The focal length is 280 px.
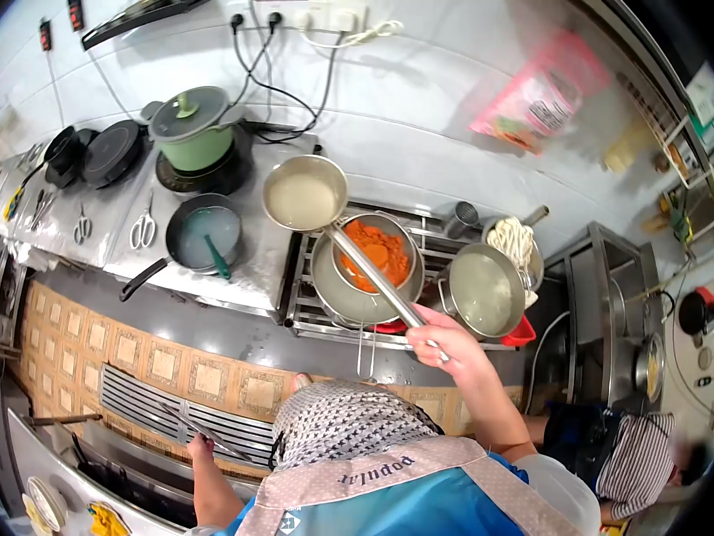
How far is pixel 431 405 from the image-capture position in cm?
137.1

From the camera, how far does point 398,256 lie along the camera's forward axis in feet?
2.997

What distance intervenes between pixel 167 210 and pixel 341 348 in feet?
3.501

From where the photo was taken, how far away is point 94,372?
1006 millimetres

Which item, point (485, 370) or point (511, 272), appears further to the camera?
point (511, 272)

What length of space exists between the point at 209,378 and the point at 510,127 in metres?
1.645

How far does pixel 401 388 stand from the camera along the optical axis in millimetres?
1371

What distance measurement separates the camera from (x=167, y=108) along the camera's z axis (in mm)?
521

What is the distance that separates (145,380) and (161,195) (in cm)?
112.9

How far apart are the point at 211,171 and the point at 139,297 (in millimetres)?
1149

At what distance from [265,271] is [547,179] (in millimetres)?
1117

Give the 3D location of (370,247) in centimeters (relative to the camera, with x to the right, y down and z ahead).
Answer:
(4.2, -6.3, 86.5)

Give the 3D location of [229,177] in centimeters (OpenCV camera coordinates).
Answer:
(-37.0, -26.5, 71.1)

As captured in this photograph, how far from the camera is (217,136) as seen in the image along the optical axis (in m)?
0.643

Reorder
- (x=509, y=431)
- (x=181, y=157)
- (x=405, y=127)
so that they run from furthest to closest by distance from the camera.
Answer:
(x=405, y=127) → (x=181, y=157) → (x=509, y=431)

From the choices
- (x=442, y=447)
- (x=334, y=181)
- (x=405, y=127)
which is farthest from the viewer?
(x=405, y=127)

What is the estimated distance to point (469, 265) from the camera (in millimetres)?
872

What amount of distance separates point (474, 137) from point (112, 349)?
6.808 ft

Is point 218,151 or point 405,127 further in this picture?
point 405,127

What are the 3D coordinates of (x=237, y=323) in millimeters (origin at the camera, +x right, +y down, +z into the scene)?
(-633, 297, 1342)

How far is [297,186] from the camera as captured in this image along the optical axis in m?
0.490

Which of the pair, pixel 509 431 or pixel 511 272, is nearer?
pixel 509 431

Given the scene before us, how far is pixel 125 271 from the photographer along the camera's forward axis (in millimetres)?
570
